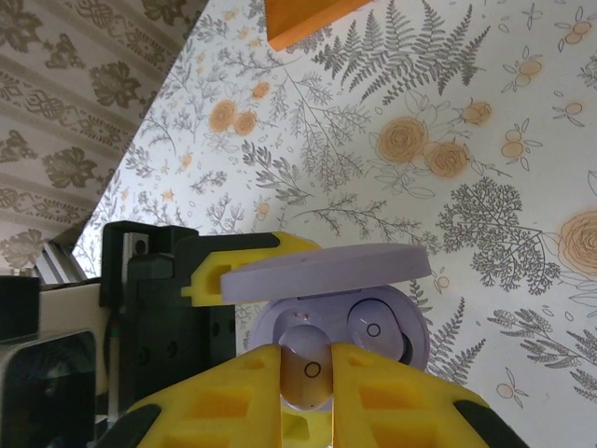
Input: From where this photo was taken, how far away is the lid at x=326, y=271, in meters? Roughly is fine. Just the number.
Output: 0.09
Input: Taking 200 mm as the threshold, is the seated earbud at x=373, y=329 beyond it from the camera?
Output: Nope
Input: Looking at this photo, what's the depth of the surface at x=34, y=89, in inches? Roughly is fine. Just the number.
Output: 18
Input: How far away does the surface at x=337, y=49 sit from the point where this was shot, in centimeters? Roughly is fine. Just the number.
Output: 35
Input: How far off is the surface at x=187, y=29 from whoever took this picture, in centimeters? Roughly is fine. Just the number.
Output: 56
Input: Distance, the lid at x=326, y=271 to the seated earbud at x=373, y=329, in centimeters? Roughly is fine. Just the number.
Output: 4
